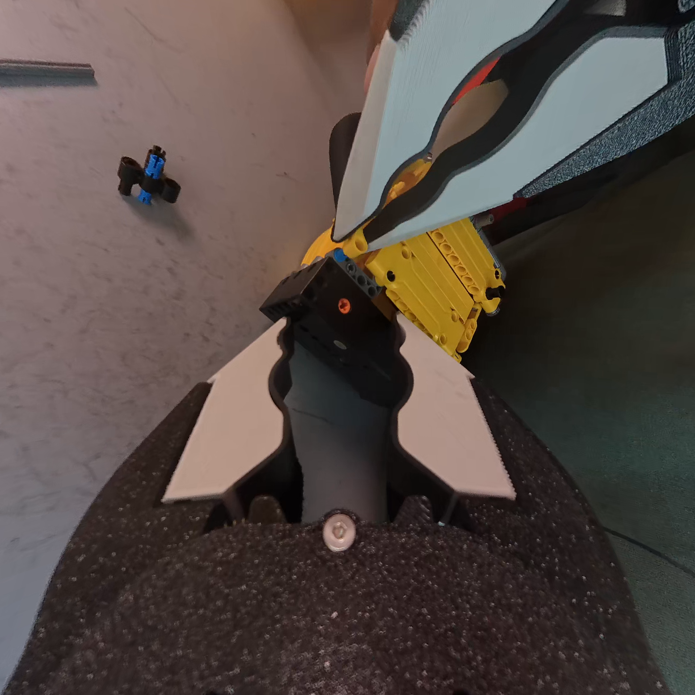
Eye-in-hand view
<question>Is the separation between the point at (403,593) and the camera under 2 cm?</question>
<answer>nope</answer>
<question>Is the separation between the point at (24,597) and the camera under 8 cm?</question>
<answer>nope</answer>
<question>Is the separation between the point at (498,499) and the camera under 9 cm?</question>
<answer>yep</answer>
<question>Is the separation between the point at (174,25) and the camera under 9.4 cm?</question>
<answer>nope</answer>
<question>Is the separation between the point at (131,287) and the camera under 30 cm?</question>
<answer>yep</answer>
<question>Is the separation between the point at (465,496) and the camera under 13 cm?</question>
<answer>yep</answer>
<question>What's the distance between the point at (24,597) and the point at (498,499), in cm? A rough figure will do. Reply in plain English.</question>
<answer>~17 cm</answer>
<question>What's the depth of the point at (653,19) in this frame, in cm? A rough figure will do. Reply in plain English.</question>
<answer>The point at (653,19) sits about 7 cm away.</answer>
